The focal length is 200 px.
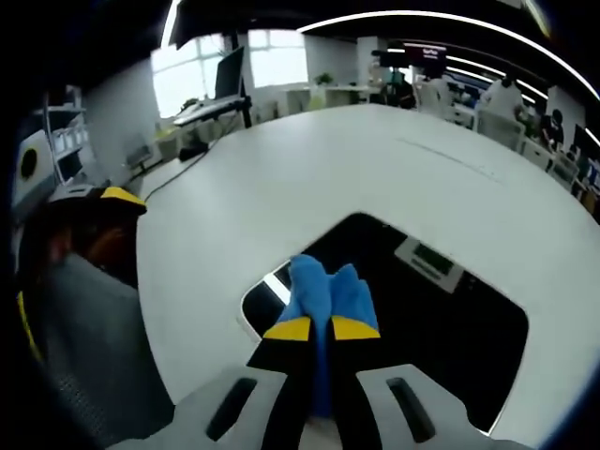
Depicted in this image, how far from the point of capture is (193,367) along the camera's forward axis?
4.05 inches

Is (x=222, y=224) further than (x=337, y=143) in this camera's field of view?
No

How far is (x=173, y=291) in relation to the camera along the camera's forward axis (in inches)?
6.09

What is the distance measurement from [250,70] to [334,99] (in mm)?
2275

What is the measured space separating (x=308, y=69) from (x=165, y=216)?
5.672 metres

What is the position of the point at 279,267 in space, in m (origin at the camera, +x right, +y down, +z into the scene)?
(-0.025, 0.032, 0.164)

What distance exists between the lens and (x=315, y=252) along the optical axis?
0.173 m

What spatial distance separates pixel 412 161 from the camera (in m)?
0.315

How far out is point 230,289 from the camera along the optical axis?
0.512 feet

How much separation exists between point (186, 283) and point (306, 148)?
329mm

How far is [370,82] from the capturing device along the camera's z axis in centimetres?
313.7

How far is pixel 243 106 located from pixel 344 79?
5570mm

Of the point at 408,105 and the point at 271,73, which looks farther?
the point at 271,73

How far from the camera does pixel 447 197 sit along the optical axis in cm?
22.9

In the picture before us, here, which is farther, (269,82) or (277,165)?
(269,82)

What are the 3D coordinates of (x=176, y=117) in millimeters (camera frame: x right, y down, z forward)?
(-1617, -1369, 1729)

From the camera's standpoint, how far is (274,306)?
0.138 metres

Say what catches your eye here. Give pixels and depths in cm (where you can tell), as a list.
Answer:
- blue cloth (323, 289): 11.7 cm
- mirror (441, 318)
